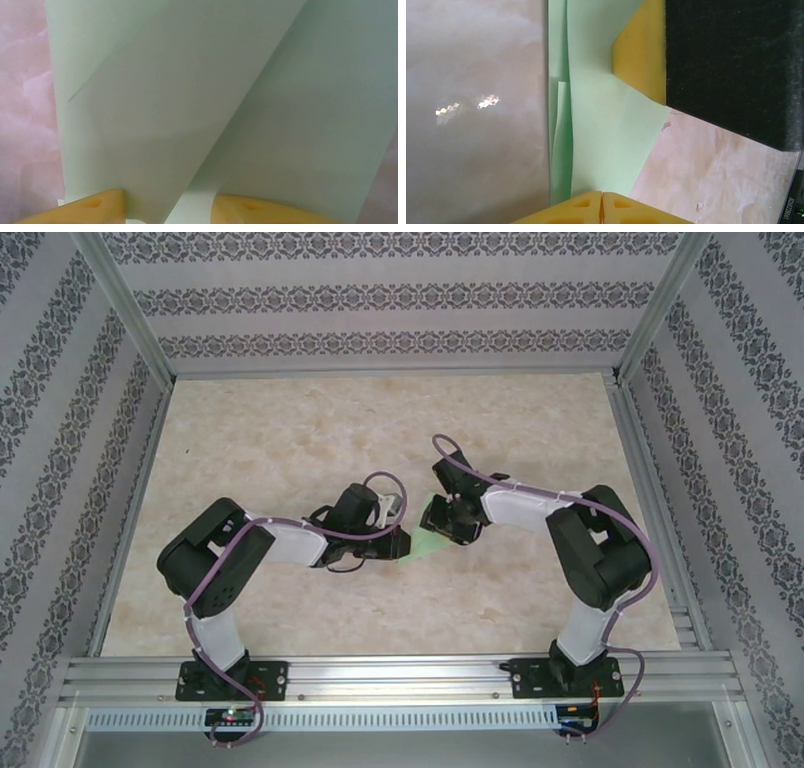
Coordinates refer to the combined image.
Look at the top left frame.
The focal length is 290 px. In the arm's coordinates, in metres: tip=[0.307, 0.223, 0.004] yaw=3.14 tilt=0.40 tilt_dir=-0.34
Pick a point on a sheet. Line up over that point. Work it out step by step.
Sheet: pixel (195, 62)
Going straight down, the gripper lands at: (175, 202)
Offset right in the picture ~ 0.006 m
Offset up in the picture ~ 0.047 m
Picture right, in the arm's axes = (cos(yaw), sin(yaw)) = (cos(3.14), sin(3.14)) = (-1.000, 0.002)
Picture up, in the arm's axes = (-sin(yaw), cos(yaw)) = (-0.002, -1.000)
Move = offset right * picture right + offset up * picture up = 0.006 * (-1.000, 0.002) + 0.047 * (-0.002, -1.000) = (-0.006, -0.047) m
Target = tip + move = (0.307, 0.223) + (-0.006, -0.047) = (0.301, 0.176) m
Length of the move = sqrt((-0.006)**2 + (-0.047)**2) = 0.047 m
Lined up before moving (within 0.02 m)? 0.047 >= 0.02, so no
